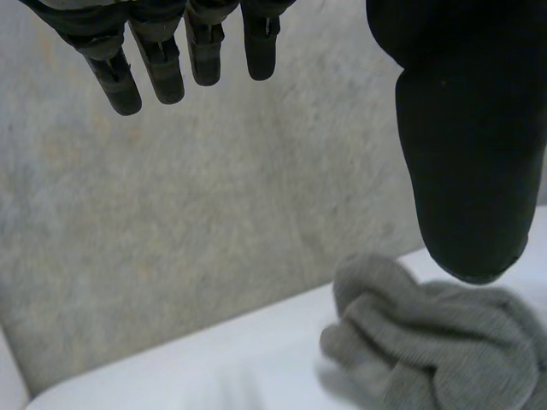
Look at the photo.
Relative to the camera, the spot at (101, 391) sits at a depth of 55 centimeters.
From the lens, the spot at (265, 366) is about 49 centimeters away.
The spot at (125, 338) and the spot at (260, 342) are 28 centimeters apart.
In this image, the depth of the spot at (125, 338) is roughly 65 centimeters.
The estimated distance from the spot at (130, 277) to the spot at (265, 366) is 32 centimeters.
